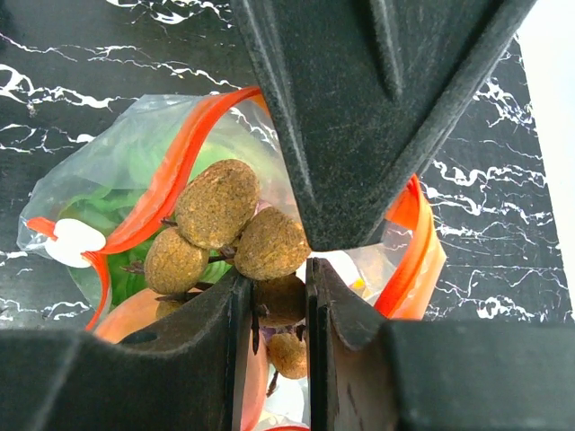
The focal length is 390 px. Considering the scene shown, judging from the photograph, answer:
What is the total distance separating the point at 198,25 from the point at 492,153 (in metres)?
0.422

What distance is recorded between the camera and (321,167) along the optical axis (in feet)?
0.267

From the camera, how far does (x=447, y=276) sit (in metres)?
0.448

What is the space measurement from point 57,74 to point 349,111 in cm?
32.7

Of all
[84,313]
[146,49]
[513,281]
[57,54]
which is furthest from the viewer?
[513,281]

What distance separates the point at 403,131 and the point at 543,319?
559 millimetres

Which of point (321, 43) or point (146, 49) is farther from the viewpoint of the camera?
point (146, 49)

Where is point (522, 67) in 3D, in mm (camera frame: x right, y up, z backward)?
(391, 246, -631)

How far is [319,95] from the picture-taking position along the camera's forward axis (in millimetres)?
76

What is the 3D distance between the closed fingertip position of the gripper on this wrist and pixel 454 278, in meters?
0.366

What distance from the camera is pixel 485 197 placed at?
1.675ft

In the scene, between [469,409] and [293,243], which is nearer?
[469,409]

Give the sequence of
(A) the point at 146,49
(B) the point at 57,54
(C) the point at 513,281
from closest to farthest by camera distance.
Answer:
1. (B) the point at 57,54
2. (A) the point at 146,49
3. (C) the point at 513,281

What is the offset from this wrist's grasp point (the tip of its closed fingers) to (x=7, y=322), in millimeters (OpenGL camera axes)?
(-186, -54, -117)

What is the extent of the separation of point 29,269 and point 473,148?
0.517 m

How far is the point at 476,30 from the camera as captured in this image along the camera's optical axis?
0.065m

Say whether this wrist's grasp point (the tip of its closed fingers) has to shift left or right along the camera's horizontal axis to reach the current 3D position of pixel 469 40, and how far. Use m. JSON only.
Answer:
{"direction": "right", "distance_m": 0.034}

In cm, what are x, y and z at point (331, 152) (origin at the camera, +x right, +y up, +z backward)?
(0.9, 1.3, -8.0)

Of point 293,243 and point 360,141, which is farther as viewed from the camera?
point 293,243

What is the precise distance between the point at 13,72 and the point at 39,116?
0.127 ft

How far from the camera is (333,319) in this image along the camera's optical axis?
0.083m

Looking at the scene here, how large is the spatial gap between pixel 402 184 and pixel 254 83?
0.346m

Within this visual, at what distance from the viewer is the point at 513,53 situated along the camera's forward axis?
0.631 metres

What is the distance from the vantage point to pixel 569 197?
0.581 metres

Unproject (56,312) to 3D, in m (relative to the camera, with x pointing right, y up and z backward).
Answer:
(-0.164, -0.069, -0.280)

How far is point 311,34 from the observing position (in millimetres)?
73

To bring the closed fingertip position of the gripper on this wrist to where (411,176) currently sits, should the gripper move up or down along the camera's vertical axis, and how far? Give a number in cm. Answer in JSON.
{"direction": "up", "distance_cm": 2.7}
